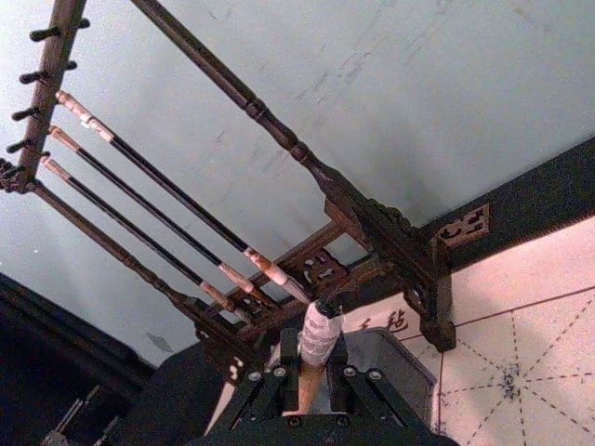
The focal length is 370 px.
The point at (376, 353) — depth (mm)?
218
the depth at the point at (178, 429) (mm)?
540
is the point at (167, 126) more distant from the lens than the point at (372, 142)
yes
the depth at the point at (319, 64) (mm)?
320
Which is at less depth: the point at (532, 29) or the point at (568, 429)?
point at (568, 429)
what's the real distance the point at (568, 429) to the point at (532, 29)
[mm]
252
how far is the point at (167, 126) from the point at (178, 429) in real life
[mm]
436
